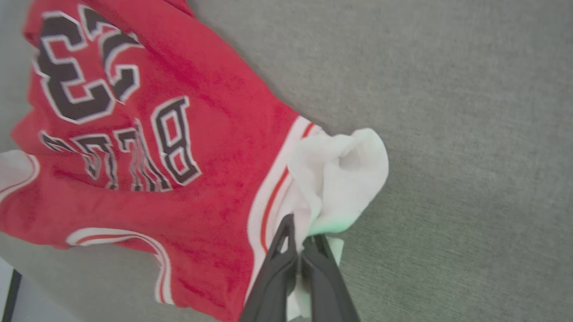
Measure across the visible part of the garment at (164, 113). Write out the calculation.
Physical span ≈ 18.4 cm
Edges: (107, 242), (204, 25)
Apparent span = √((204 - 107)² + (242 - 25)²) = 238 px
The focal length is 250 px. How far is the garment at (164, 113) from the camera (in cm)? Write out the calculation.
Distance = focal length · physical span / apparent span = 250 · 18.4 / 238 = 19.3 cm
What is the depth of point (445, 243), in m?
0.150
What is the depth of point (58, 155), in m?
0.208
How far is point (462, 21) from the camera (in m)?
0.165
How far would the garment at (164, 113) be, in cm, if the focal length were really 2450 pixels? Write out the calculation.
Distance = focal length · physical span / apparent span = 2450 · 18.4 / 238 = 189.4 cm
